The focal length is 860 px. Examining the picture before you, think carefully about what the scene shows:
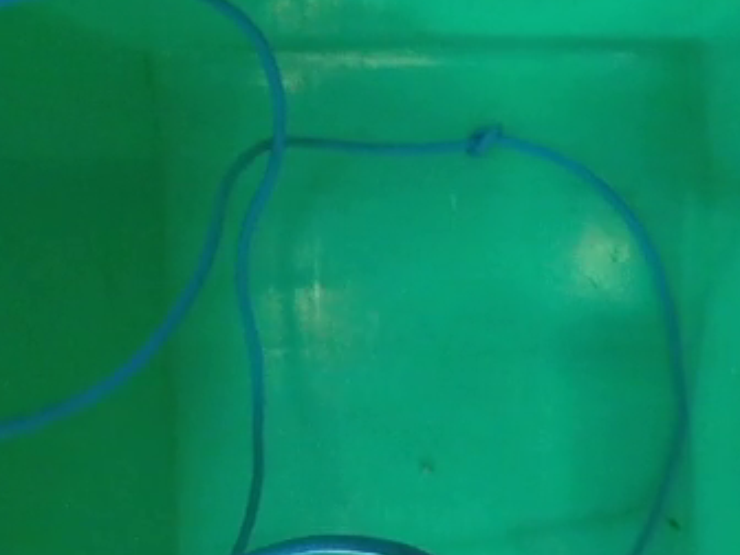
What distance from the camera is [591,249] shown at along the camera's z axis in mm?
156

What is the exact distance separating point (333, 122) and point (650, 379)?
2.98 inches

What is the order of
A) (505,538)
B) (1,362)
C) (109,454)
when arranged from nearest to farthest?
(1,362)
(109,454)
(505,538)

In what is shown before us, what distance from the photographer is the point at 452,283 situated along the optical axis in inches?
6.31

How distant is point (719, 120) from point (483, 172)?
4.2 cm

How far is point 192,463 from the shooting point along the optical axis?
172mm

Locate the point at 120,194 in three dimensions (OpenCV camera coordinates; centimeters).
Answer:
(-4.1, -1.4, 14.9)

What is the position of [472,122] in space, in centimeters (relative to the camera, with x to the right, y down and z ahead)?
(1.9, -2.8, 15.7)

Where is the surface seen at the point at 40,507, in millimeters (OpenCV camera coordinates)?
(-45, 32, 123)

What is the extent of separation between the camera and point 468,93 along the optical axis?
0.512ft

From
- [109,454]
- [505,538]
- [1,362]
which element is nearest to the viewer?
[1,362]

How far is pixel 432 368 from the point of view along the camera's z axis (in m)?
0.163

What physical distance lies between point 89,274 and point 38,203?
1.7 cm

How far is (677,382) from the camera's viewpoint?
156 mm

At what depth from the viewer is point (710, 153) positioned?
14.6 centimetres

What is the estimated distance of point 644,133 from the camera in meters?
0.152

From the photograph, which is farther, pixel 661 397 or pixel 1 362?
pixel 661 397

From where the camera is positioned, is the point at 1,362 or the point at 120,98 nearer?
the point at 1,362

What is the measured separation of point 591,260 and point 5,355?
3.84 inches

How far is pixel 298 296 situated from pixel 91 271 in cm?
4.0

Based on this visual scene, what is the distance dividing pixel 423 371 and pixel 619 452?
0.040m

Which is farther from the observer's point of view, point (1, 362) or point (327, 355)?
point (327, 355)

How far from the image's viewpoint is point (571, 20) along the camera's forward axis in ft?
0.437
